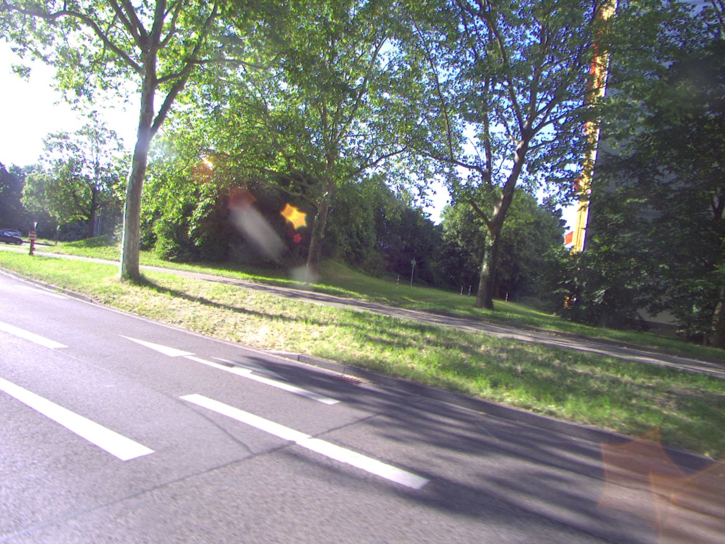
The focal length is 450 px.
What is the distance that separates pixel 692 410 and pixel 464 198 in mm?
11482

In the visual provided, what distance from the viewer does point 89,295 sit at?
1276 cm

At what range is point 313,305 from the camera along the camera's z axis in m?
14.0

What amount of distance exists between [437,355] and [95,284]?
1194 centimetres

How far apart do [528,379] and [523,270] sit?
139 feet

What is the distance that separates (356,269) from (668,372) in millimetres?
33421

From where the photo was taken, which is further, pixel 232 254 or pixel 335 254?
pixel 335 254

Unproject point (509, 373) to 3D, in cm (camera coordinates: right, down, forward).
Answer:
(258, 172, 785)

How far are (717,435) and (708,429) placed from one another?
120 millimetres

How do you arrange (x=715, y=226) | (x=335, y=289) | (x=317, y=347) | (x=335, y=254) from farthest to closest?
(x=335, y=254) → (x=335, y=289) → (x=715, y=226) → (x=317, y=347)

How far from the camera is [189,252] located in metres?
28.1

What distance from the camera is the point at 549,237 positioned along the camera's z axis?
4935cm

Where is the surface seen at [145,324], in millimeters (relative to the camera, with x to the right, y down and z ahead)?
(-4846, 1134, 9878)

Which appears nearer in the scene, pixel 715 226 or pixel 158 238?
pixel 715 226

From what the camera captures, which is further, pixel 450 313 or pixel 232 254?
pixel 232 254

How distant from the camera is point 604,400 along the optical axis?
672 cm

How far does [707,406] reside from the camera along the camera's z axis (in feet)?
22.9

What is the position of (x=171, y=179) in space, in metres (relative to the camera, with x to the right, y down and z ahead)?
(-9.51, -4.42, 22.31)

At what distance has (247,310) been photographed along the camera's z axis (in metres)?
12.7

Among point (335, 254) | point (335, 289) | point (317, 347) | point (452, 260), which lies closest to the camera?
point (317, 347)

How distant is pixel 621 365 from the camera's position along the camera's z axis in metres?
9.28

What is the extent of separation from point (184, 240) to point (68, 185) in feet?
73.4

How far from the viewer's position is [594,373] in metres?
8.29
